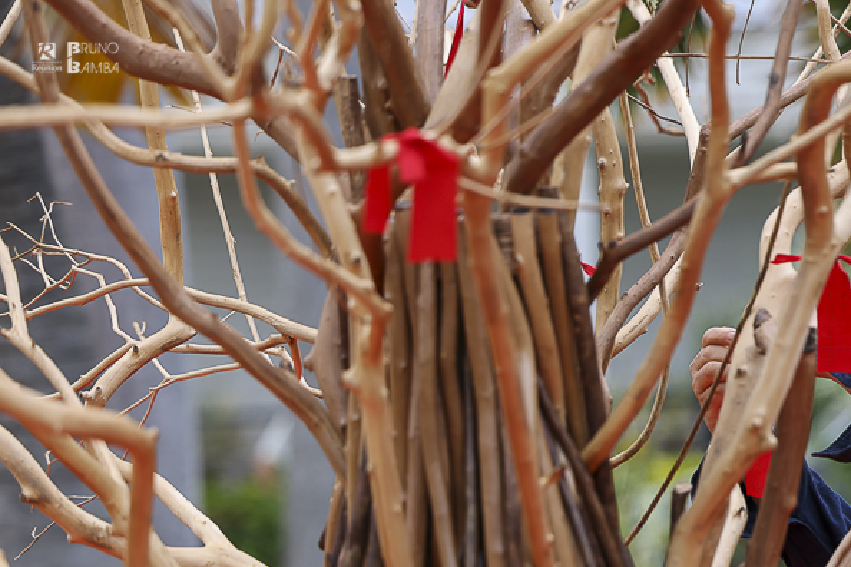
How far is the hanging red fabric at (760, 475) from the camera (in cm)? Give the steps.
Edge pixels: (764, 452), (754, 497)
True size ≈ 5.2 cm
Apparent size = √((764 − 754)² + (497 − 452)²) = 46 px
Focal length ≈ 6270 px
Depth = focal length × true size ÷ apparent size = 6270 × 5.2 ÷ 46 = 708.8 cm
